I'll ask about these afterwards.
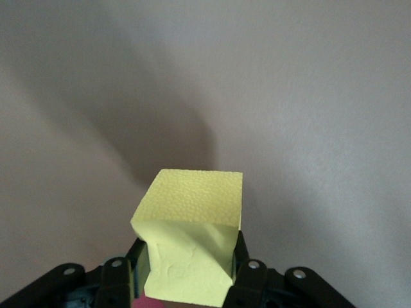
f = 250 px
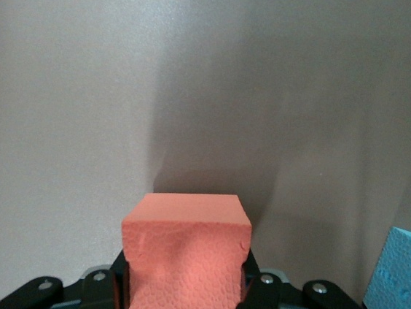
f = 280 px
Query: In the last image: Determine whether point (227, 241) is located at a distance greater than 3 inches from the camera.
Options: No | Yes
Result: Yes
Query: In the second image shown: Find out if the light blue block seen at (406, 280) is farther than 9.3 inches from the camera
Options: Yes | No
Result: No
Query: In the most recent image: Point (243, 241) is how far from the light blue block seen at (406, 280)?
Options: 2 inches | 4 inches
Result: 4 inches
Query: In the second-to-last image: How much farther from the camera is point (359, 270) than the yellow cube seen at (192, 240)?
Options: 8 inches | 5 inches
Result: 5 inches
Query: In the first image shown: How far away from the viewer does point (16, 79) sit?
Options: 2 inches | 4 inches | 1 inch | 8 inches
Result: 8 inches
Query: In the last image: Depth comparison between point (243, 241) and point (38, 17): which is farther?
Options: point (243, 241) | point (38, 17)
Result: point (38, 17)
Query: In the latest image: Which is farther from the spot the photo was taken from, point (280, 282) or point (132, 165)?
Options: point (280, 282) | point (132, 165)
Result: point (132, 165)
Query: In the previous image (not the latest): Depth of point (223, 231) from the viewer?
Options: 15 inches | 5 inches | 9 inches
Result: 5 inches
